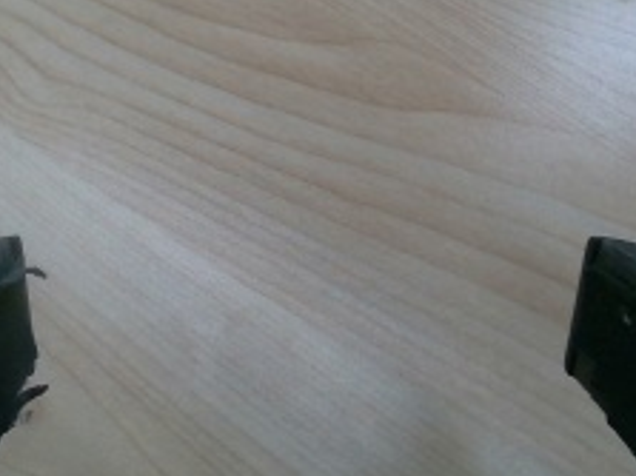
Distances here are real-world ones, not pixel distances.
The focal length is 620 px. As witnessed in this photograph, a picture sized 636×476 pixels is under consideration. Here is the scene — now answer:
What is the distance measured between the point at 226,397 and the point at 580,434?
0.234 feet

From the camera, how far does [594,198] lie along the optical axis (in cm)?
15.9

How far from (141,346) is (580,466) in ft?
0.297

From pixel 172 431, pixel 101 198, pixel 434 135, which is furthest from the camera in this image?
pixel 434 135

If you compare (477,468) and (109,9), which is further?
(109,9)

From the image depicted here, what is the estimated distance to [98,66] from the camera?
6.30 inches

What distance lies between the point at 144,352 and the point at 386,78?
0.097 meters

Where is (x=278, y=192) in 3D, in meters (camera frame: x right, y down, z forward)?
(-0.010, -0.011, 0.149)

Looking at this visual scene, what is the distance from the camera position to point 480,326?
13.9 centimetres

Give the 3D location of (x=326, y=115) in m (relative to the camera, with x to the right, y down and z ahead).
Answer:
(0.002, -0.032, 0.161)

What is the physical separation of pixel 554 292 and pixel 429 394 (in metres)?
0.039

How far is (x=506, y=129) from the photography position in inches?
6.55

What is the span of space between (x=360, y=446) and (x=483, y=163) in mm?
77

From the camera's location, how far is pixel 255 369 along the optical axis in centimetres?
12.7

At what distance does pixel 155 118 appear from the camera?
15.4 cm

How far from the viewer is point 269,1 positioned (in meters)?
0.179

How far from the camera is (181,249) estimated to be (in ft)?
0.453

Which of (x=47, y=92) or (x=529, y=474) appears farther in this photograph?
(x=47, y=92)

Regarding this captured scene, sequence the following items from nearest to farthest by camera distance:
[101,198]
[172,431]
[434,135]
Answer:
[172,431], [101,198], [434,135]

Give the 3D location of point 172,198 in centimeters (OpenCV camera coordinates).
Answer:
(-3.5, -0.9, 14.4)

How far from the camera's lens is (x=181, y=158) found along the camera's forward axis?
0.150 metres

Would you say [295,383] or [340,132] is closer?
[295,383]
